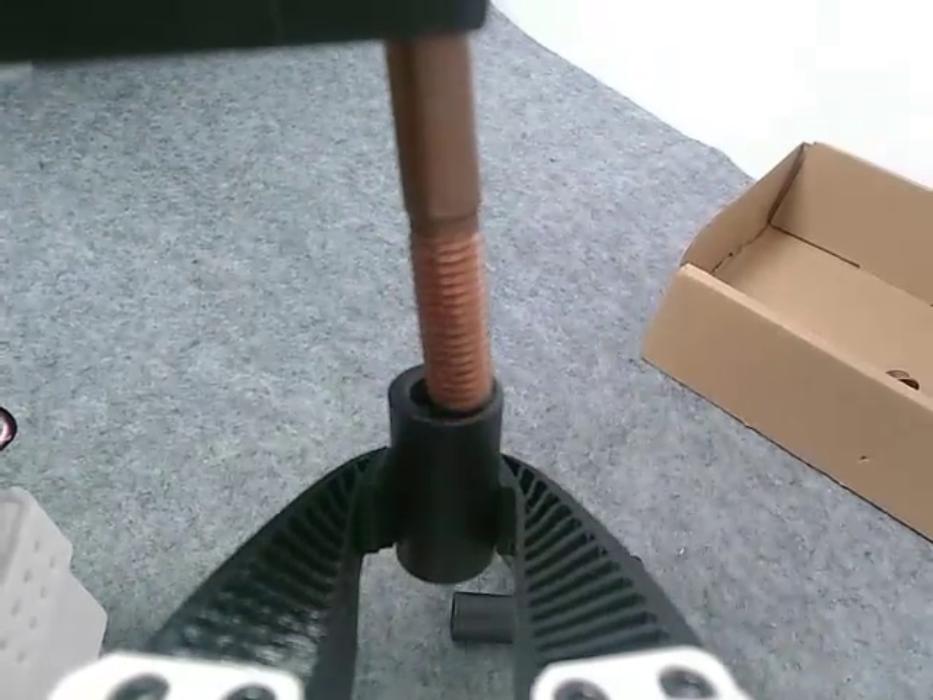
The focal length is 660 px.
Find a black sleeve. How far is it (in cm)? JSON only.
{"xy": [443, 438], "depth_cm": 10.9}
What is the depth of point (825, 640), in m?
0.274
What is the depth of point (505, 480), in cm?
12.1
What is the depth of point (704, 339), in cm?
33.2
